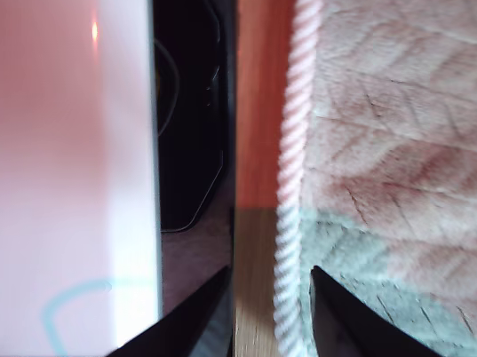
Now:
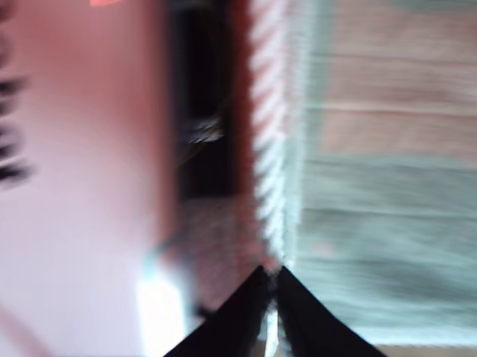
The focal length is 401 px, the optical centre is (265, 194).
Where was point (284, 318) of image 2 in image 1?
on the gripper
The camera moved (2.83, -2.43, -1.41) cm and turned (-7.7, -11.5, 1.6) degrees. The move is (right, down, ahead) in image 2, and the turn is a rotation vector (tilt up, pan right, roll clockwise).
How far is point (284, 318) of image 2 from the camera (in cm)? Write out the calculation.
Same point in image 1: it moves with the camera, so can't triangulate
Estimated depth ≈ 10.5 cm
